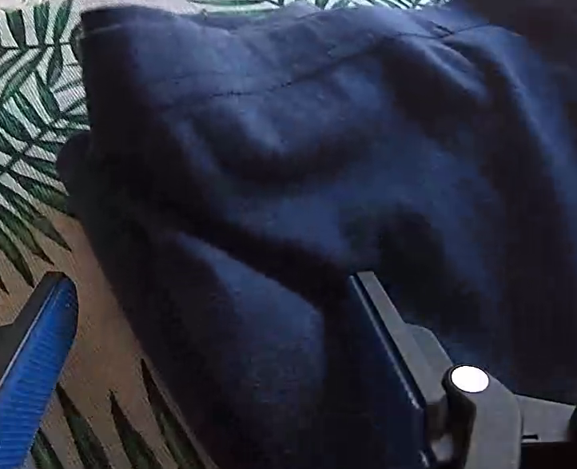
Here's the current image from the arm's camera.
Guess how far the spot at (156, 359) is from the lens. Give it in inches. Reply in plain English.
Roughly 4.7 inches from the viewpoint.

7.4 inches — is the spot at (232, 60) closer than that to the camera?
Yes

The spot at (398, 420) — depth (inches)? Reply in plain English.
Depth: 3.3 inches.

